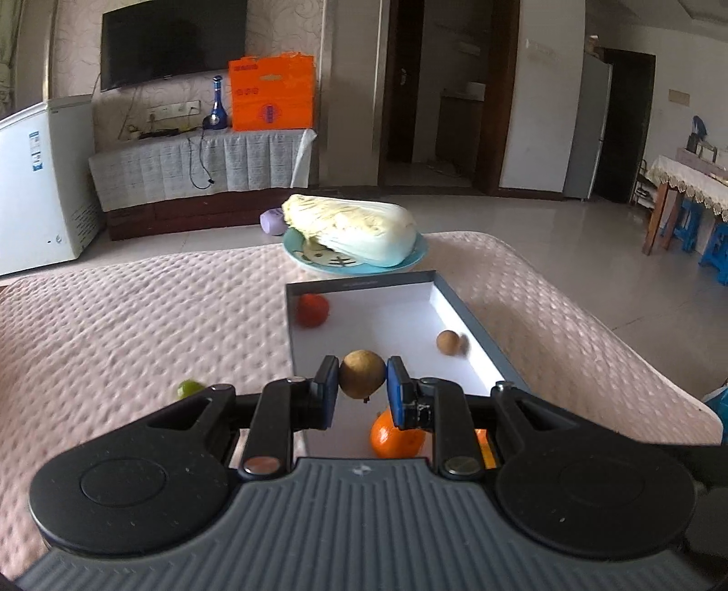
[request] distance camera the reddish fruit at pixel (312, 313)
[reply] roughly 13.6 inches
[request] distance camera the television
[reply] roughly 49.7 inches
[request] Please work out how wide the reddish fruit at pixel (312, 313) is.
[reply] roughly 1.3 inches
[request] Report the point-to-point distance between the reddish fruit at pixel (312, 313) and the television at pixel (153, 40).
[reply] roughly 80.3 inches
